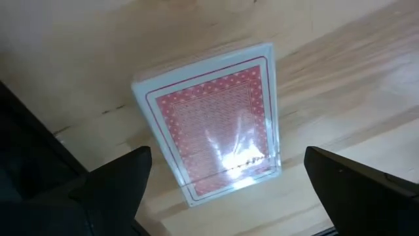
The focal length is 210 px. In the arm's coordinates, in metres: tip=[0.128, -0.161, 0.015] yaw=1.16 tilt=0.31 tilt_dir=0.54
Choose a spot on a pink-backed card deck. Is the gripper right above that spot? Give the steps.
Pink-backed card deck: at (213, 121)
Where the gripper would land: (215, 128)
Error right in the image ≈ -0.002 m
Error up in the image ≈ 0.005 m
Image right, in the arm's axes = (cos(yaw), sin(yaw)) = (cos(1.16), sin(1.16)) = (0.399, 0.917)
Image up, in the arm's axes = (-sin(yaw), cos(yaw)) = (-0.917, 0.399)
Move = error right * image right + error up * image up = -0.002 * (0.399, 0.917) + 0.005 * (-0.917, 0.399) = (-0.005, 0.000) m
Goal = tip + move = (0.128, -0.161) + (-0.005, 0.000) = (0.123, -0.161) m
Length of the move = sqrt((-0.005)^2 + 0.000^2) = 0.005 m
Lined up (within 0.02 m)? 0.005 < 0.02, so yes
